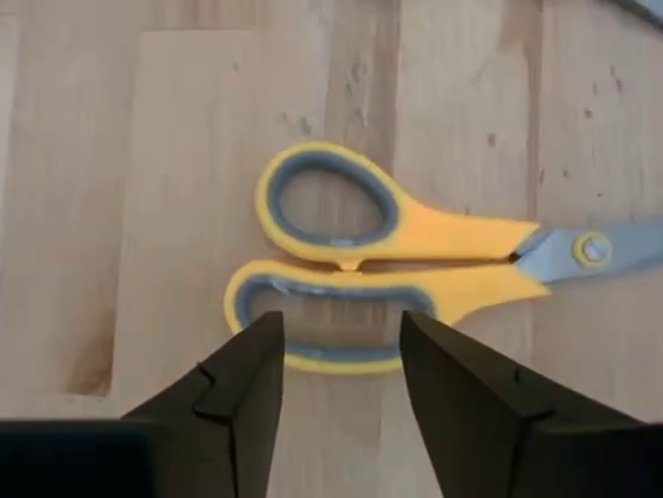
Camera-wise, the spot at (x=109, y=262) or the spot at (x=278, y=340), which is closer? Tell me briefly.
Going with the spot at (x=278, y=340).
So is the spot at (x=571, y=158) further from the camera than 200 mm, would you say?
no
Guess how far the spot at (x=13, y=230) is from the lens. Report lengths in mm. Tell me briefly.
About 145 mm from the camera.
